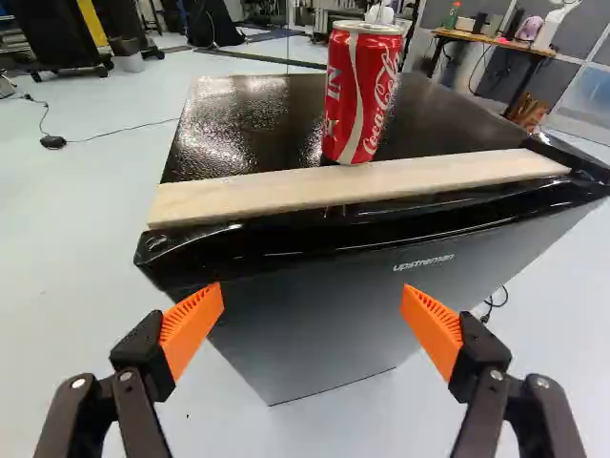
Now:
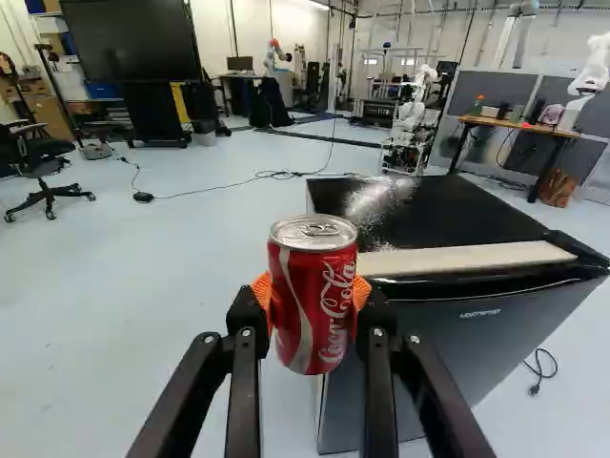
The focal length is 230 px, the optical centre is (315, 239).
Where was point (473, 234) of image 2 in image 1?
[426, 142]
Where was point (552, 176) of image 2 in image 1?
[521, 103]
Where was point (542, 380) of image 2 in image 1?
[492, 309]
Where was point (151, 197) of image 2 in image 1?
[62, 142]
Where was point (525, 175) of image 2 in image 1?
[495, 102]
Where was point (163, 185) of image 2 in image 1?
[79, 125]
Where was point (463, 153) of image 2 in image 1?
[435, 76]
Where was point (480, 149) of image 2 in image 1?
[453, 70]
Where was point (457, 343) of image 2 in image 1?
[395, 300]
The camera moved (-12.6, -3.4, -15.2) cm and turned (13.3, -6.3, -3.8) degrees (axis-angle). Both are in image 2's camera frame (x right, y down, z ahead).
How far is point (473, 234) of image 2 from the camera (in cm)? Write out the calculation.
Same point in image 1: (426, 142)
Lens distortion: small
Corrected for the turn = (426, 142) rotated by (-13.3, 6.3, 3.8) degrees = (455, 204)
Shift in y = 204 - 234 = -30 px
Pixels from centre = 204 - 239 = -35 px
Depth = (focal length * move down - pixels from centre * move ahead) / shift = (230 * (-3.4) - (-35) * (-15.2)) / (-30) = (-782 - 532) / (-30) = -1314 / (-30) = 43.8 cm
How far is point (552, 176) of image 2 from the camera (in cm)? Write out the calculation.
Same point in image 1: (521, 103)
Lens distortion: small
Corrected for the turn = (521, 103) rotated by (-13.3, 6.3, 3.8) degrees = (554, 171)
Shift in y = 171 - 176 = -5 px, too small to triangulate
Estimated depth ≈ 251.5 cm
